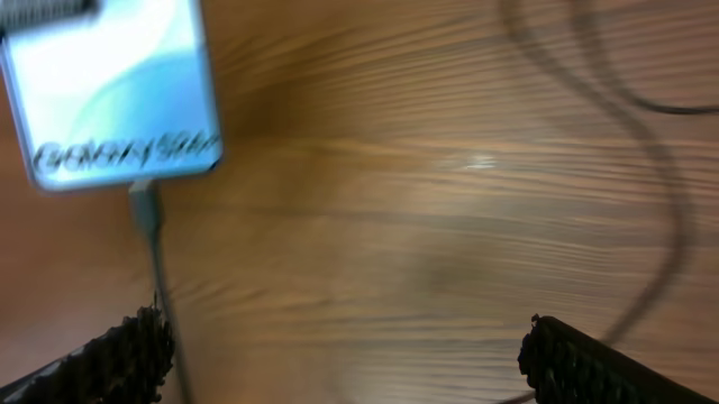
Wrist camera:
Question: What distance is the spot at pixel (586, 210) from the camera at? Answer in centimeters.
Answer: 30.8

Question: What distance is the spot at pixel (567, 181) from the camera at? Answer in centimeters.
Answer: 31.4

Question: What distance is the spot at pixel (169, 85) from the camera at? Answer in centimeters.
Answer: 16.2

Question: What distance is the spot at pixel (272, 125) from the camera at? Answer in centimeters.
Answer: 41.1

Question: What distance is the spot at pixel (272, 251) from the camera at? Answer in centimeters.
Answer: 40.2

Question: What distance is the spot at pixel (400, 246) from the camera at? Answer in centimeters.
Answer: 35.8

